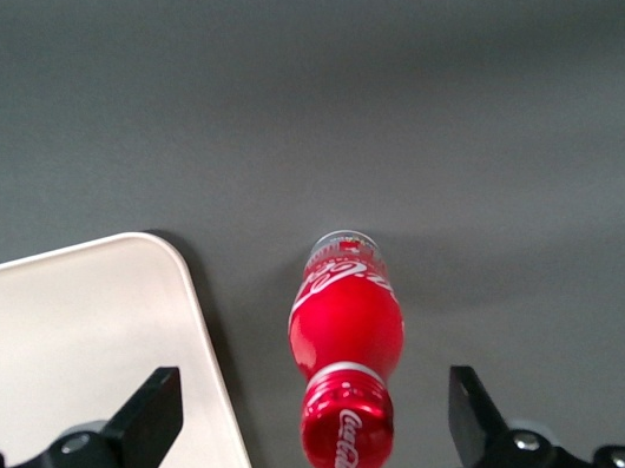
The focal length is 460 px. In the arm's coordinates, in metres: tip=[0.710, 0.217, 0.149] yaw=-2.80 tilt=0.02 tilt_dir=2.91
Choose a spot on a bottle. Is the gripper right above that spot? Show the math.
Bottle: pixel (348, 337)
Going straight down, the gripper lands at: (310, 374)
Error right in the picture ≈ 0.014 m
Error up in the picture ≈ 0.009 m
Picture right, in the arm's axes = (cos(yaw), sin(yaw)) = (cos(-2.80), sin(-2.80)) = (-0.942, -0.335)
Picture up, in the arm's axes = (-sin(yaw), cos(yaw)) = (0.335, -0.942)
Move = error right * picture right + error up * picture up = 0.014 * (-0.942, -0.335) + 0.009 * (0.335, -0.942) = (-0.010, -0.013) m
Target = tip + move = (0.710, 0.217) + (-0.010, -0.013) = (0.700, 0.204) m
Distance to move = sqrt((-0.010)^2 + (-0.013)^2) = 0.016 m
Lined up (within 0.02 m)? 0.016 < 0.02, so yes
